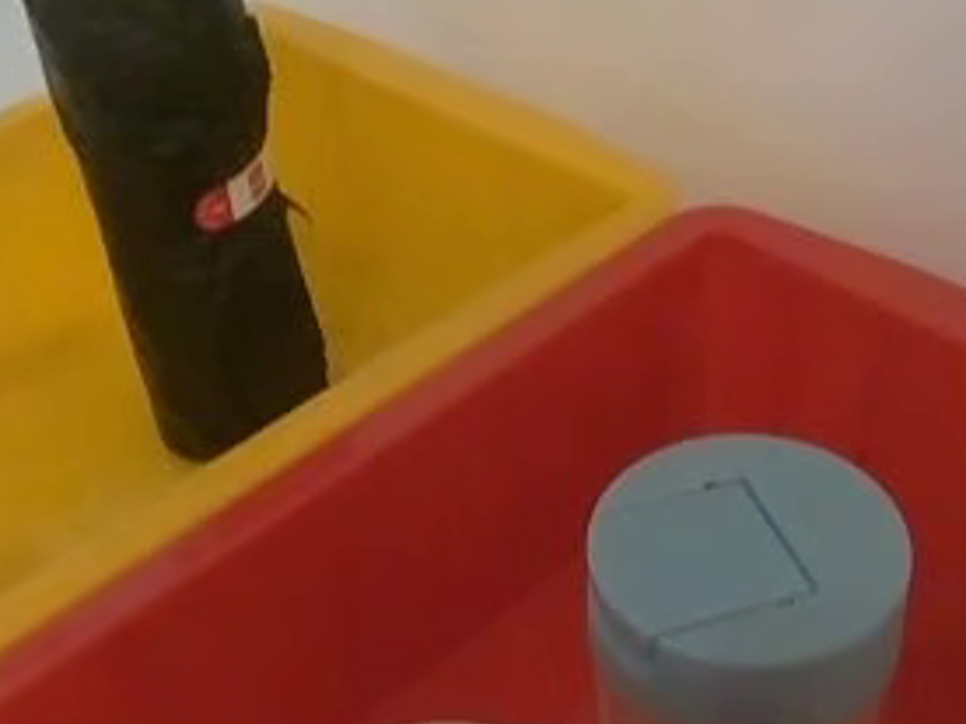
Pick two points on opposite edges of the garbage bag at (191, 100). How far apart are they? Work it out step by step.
True size ≈ 4.8 cm
Opposite edges: (66, 141), (272, 74)
Size in the image = sqrt((272 - 66)^2 + (141 - 74)^2) = 217 px
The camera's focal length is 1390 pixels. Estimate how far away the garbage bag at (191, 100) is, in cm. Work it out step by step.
Depth = focal length * true size / size in the image = 1390 * 4.8 / 217 = 30.7 cm
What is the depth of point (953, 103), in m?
0.320
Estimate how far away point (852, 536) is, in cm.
21.3
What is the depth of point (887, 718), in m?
0.281
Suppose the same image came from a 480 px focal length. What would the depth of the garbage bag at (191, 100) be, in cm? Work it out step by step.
Depth = focal length * true size / size in the image = 480 * 4.8 / 217 = 10.6 cm
